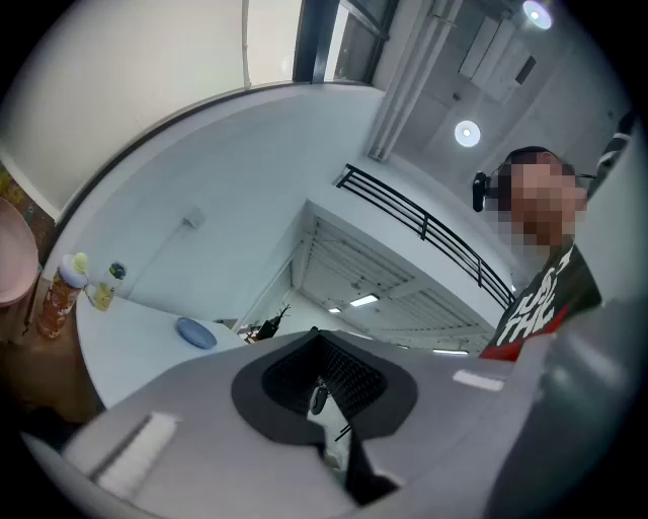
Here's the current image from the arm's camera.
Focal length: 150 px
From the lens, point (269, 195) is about 112.4 centimetres away.
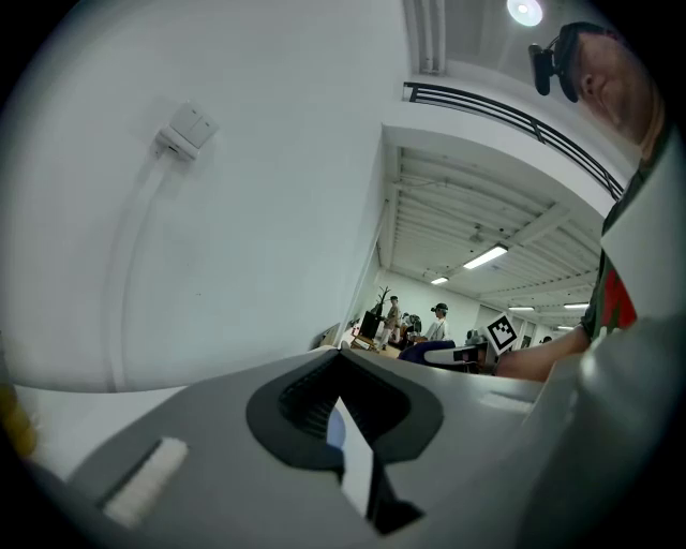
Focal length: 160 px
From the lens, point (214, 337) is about 36.8 centimetres away.
